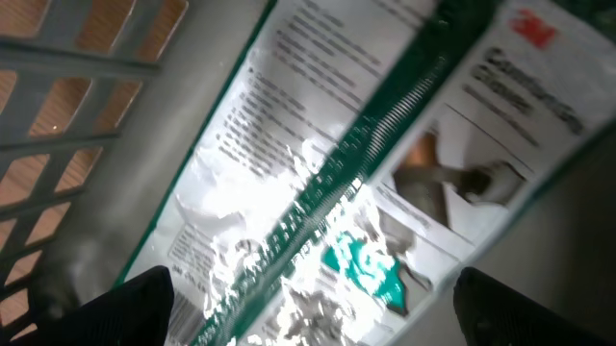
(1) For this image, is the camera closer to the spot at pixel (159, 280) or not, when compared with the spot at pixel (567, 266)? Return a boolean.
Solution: true
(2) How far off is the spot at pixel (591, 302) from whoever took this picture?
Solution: ~15.7 cm
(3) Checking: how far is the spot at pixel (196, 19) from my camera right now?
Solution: ~13.9 cm
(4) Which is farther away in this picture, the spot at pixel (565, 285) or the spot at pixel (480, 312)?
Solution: the spot at pixel (565, 285)
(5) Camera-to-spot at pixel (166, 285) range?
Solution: ~9.4 cm
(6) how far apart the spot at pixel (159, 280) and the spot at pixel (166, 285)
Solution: ~0.7 cm
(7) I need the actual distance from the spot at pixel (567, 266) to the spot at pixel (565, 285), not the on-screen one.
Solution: ~1.1 cm
